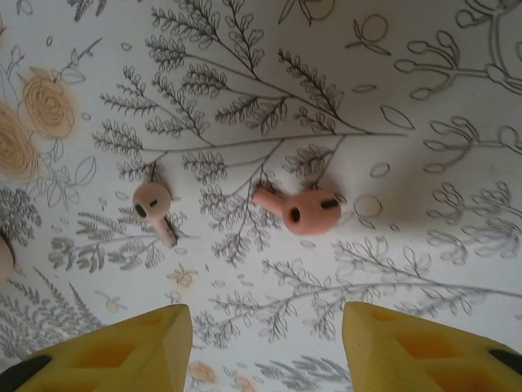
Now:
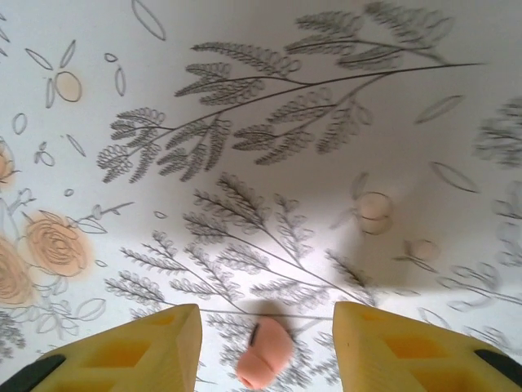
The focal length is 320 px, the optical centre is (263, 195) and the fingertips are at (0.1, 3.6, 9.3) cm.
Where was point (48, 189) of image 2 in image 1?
[32, 41]
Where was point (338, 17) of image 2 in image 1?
out of view
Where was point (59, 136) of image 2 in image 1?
out of view
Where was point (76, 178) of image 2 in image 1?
[52, 22]
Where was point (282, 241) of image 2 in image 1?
[236, 50]
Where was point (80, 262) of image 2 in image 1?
[69, 119]
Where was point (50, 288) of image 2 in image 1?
[50, 154]
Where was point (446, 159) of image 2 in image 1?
out of view
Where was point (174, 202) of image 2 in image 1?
[136, 27]
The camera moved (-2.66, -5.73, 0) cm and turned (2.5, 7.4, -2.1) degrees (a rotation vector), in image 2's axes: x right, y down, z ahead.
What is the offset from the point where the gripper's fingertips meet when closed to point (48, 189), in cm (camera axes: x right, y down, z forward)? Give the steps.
Same point in image 1: (32, 41)
Lens distortion: small
Corrected for the turn = (32, 41) rotated by (-2.5, -7.4, 2.1) degrees = (-25, 32)
Parallax in y = 32 - 189 = -157 px
Pixels from centre = 32 - 195 = -163 px
Depth = (focal length · move down - pixels from centre · move ahead) / parallax = (320 · (-5.73) - (-163) · 0) / (-157) = (-1833.6 - 0) / (-157) = -1833.6 / (-157) = 11.7 cm
Right of the camera = (x - centre x) · depth / focal length = (48 - 263) · 11.7 / 320 = -7.9 cm
Down from the camera = (y - centre y) · depth / focal length = (189 - 195) · 11.7 / 320 = -0.2 cm
Offset = (right, down, depth) - fingertips = (-7.9, -0.2, 11.7) - (0.1, 3.6, 9.3) = (-8.0, -3.8, 2.4) cm
Would closing now pinch that exact spot? no
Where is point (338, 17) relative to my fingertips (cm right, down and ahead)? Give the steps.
Same point in image 1: out of view, so can't triangulate
Depth ≈ 7.5 cm
Right of the camera = (x - centre x) · depth / focal length = (338 - 263) · 7.5 / 320 = 1.8 cm
Down from the camera = (y - centre y) · depth / focal length = (17 - 195) · 7.5 / 320 = -4.2 cm
Offset = (right, down, depth) - fingertips = (1.8, -4.2, 7.5) - (0.1, 3.6, 9.3) = (1.7, -7.8, -1.8) cm
Would closing now pinch that exact spot? no
